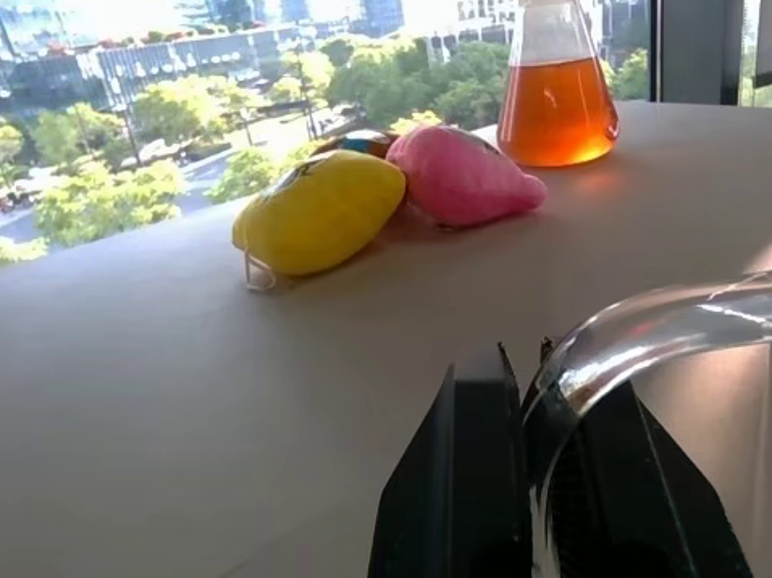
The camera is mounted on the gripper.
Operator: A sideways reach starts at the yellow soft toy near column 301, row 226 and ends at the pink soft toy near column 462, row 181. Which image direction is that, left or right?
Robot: Right.
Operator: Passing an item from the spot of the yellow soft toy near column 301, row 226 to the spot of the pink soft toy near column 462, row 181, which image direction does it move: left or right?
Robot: Right.
